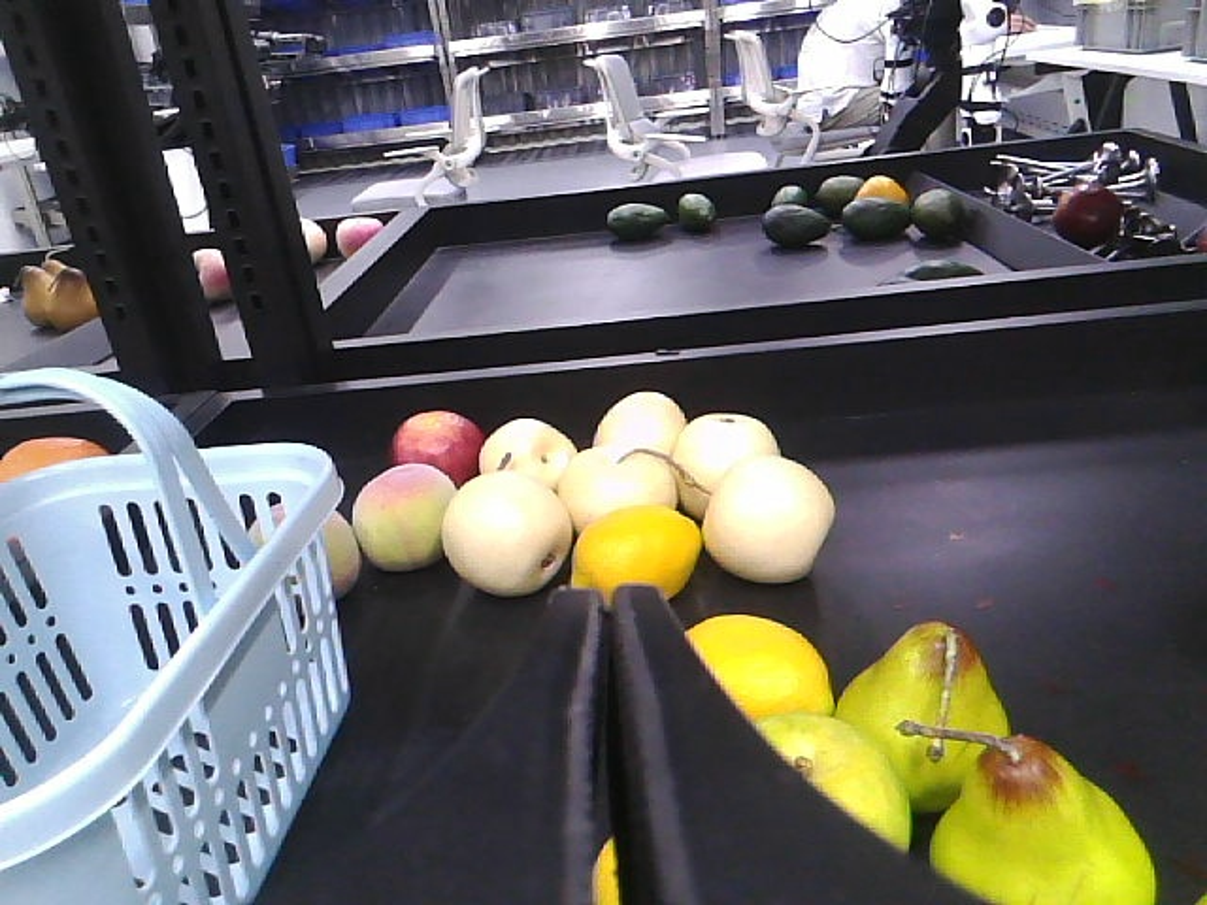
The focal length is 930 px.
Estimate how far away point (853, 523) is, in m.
0.657
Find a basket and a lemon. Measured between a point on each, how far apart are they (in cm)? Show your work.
Basket: pixel (174, 674), depth ~ 33.0 cm
Lemon: pixel (638, 545), depth ~ 56.9 cm
Gap across the image ~ 17.3 cm
Depth gap = 56.9 - 33.0 = 23.9 cm
Total distance = sqrt(gap across the image**2 + depth gap**2) = sqrt(17.3**2 + 23.9**2) = 29.5 cm
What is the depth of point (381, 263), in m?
1.263
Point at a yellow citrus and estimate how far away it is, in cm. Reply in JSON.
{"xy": [881, 187], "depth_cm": 134.8}
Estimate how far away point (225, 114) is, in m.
0.774
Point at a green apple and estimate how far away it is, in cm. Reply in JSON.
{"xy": [843, 764], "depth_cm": 36.9}
